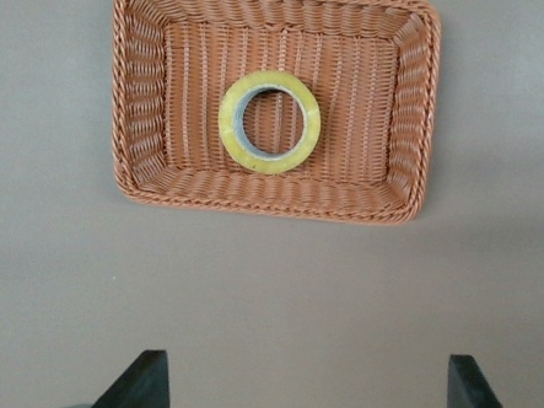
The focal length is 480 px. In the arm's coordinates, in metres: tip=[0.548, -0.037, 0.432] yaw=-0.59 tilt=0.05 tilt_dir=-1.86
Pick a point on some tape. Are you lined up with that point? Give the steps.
Tape: pixel (268, 164)
Where the gripper would land: (325, 212)
Offset right in the image ≈ -0.063 m
Offset up in the image ≈ 0.055 m
Image right, in the arm's axes = (cos(yaw), sin(yaw)) = (cos(-0.59), sin(-0.59)) = (0.831, -0.556)
Image up, in the arm's axes = (-sin(yaw), cos(yaw)) = (0.556, 0.831)
Move = offset right · image right + offset up · image up = -0.063 · (0.831, -0.556) + 0.055 · (0.556, 0.831) = (-0.022, 0.081) m
Target = tip + move = (0.548, -0.037) + (-0.022, 0.081) = (0.526, 0.044) m
Length of the move = √((-0.022)² + 0.081²) = 0.084 m
Lined up (within 0.02 m)? 0.084 ≥ 0.02, so no
